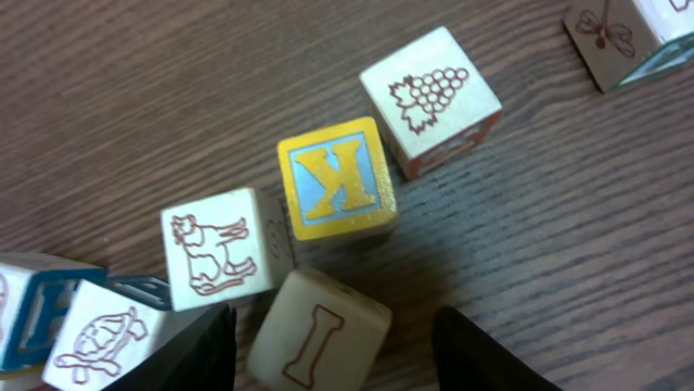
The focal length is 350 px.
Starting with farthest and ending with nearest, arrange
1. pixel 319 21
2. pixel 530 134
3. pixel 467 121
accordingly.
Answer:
pixel 319 21
pixel 530 134
pixel 467 121

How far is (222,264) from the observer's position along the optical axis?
0.099 metres

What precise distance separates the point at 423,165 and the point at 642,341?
3.33 inches

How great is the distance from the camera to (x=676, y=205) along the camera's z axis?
111 mm

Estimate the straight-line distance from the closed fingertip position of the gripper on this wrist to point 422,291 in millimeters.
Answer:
35

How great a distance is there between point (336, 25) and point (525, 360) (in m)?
0.137

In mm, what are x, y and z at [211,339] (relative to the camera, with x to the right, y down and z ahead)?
(-28, 31, 75)

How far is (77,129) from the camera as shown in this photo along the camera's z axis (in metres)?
0.150

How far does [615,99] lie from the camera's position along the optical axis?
0.119 meters

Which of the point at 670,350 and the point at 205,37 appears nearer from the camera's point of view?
the point at 670,350

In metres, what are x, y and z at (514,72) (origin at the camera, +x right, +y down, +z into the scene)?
(0.062, -0.044, 0.126)

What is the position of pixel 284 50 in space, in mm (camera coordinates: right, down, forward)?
(-24, -58, 142)

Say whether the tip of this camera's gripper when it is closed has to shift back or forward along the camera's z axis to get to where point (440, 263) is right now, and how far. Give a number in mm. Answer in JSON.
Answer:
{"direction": "forward", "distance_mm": 24}

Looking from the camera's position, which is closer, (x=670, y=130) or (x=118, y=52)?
(x=670, y=130)

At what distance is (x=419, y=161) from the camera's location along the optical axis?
0.341ft

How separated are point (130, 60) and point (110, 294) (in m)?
0.105

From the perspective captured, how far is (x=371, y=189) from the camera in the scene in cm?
9.6

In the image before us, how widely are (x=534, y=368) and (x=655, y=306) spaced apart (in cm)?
4.1

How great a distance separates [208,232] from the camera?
10.1 centimetres

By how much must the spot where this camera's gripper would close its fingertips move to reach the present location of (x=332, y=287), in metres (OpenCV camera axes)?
(-0.003, -0.009, 0.001)

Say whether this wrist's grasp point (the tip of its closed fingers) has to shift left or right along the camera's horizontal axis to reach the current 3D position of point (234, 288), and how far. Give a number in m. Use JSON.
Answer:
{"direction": "left", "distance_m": 0.030}

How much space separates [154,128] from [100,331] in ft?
0.264

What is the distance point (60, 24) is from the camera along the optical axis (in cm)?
16.3

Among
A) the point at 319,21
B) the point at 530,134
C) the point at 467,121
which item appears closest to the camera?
the point at 467,121

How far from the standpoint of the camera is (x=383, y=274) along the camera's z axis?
0.121m

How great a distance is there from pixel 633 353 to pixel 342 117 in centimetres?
12.0
